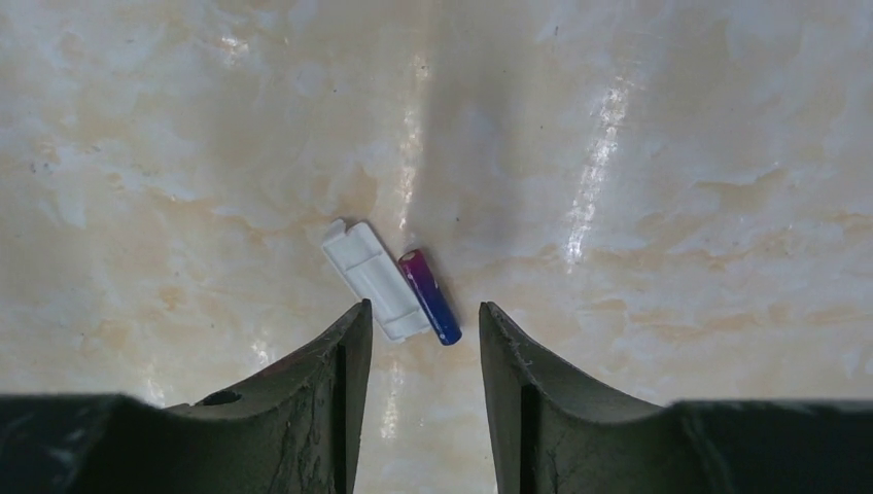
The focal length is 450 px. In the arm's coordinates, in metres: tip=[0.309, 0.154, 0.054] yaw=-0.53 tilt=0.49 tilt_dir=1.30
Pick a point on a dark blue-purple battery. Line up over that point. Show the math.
Dark blue-purple battery: at (413, 265)
Where the gripper would land: (439, 263)
Error right in the image ≈ -0.010 m
Error up in the image ≈ 0.001 m
Image right, in the arm's axes = (cos(yaw), sin(yaw)) = (cos(-0.53), sin(-0.53)) = (0.863, -0.506)
Image up, in the arm's axes = (-sin(yaw), cos(yaw)) = (0.506, 0.863)
Move = error right · image right + error up · image up = -0.010 · (0.863, -0.506) + 0.001 · (0.506, 0.863) = (-0.008, 0.006) m
Goal = tip + move = (0.309, 0.154) + (-0.008, 0.006) = (0.301, 0.160) m
Distance to move = √((-0.008)² + 0.006²) = 0.010 m
Already lined up (within 0.02 m)? 0.010 < 0.02, so yes
